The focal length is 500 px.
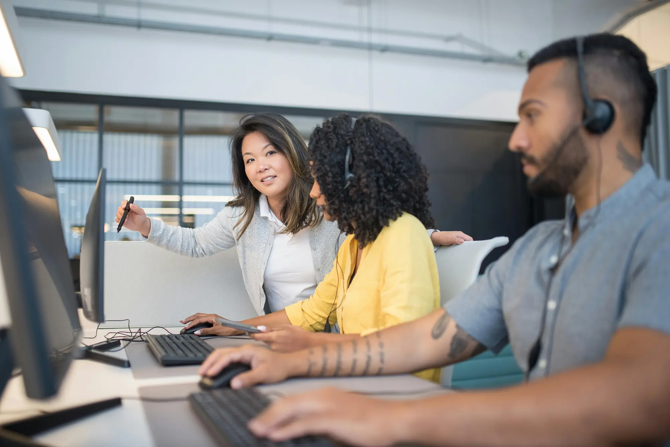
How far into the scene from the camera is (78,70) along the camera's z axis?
4121 millimetres

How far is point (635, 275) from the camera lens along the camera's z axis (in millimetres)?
612

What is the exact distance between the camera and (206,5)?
4.51m

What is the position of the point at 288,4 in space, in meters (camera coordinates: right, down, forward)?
(-0.44, -2.08, 4.75)

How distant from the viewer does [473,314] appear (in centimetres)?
90

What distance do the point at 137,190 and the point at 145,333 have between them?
10.2 ft

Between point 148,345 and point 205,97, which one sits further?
point 205,97

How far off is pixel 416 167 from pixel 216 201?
3.47m

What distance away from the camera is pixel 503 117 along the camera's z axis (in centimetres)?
551

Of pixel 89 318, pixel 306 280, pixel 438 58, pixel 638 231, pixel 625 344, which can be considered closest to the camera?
pixel 625 344

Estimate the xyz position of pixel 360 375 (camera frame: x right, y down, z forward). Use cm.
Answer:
(4, 27, 89)

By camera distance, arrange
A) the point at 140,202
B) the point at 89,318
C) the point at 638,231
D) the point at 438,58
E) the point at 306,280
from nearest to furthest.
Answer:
the point at 638,231 → the point at 89,318 → the point at 306,280 → the point at 140,202 → the point at 438,58

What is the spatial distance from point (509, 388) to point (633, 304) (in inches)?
6.7

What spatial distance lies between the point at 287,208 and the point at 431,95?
3.69m

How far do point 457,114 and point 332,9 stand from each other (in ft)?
5.42

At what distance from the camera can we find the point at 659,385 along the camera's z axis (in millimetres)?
488

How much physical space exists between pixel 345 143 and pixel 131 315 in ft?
3.47

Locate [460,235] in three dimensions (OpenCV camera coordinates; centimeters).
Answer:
(36, 4, 144)

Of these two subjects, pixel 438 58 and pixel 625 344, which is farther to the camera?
pixel 438 58

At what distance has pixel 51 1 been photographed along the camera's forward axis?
409 centimetres

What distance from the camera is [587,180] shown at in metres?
0.75

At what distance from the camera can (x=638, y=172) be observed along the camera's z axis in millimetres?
718

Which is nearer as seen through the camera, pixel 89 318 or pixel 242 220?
pixel 89 318
